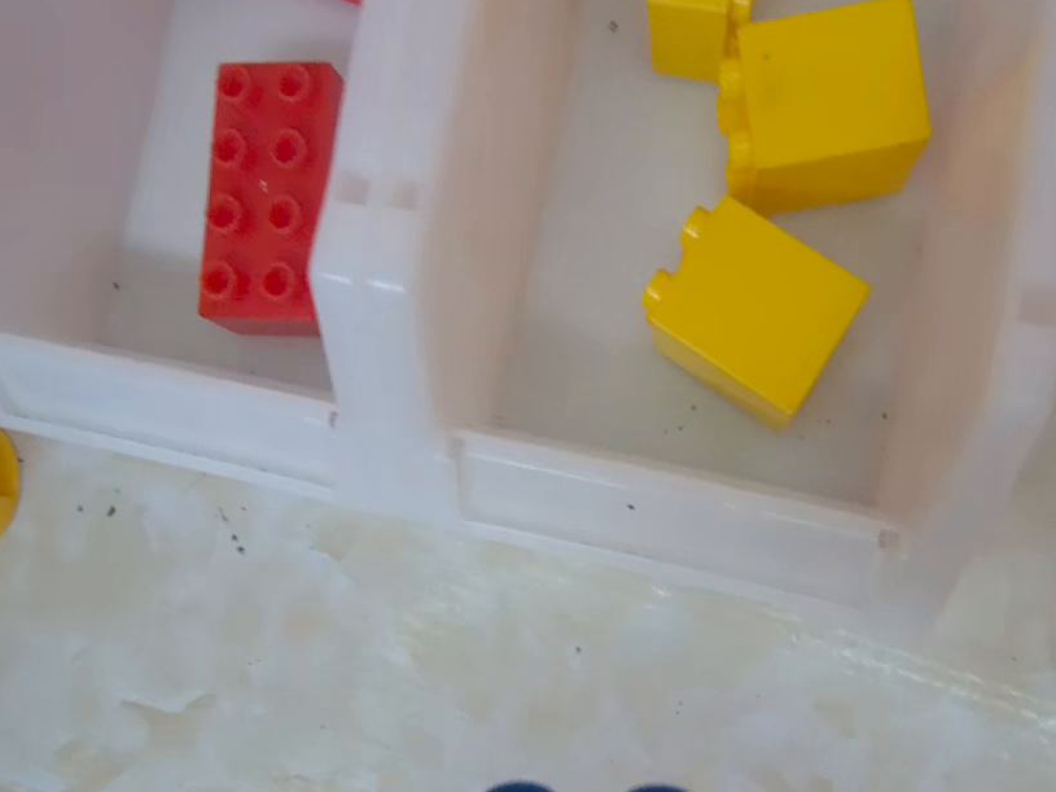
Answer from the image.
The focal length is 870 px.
1. If you trim the photo inward from its left edge, which gets cut off first, the binned yellow brick at pixel x=754, y=307 or the small red lego at pixel x=279, y=103?
The small red lego.
2. Sweeping your gaze up the frame from its lower edge, which would you notice first, the binned yellow brick at pixel x=754, y=307 or the small red lego at pixel x=279, y=103?
The binned yellow brick.
3. Which side of centre, left or right, is the only one the small red lego at pixel x=279, y=103 is present in?
Left.
